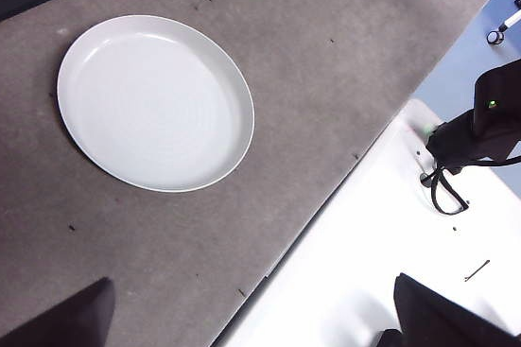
Suppose the pale round plate at (x=155, y=100) gets nudged to the right in the picture; would it end up more centred?
Answer: yes
The pale round plate at (x=155, y=100) sits toward which compass direction, west or east, if this photo was taken with the camera level and looking south?
Answer: east
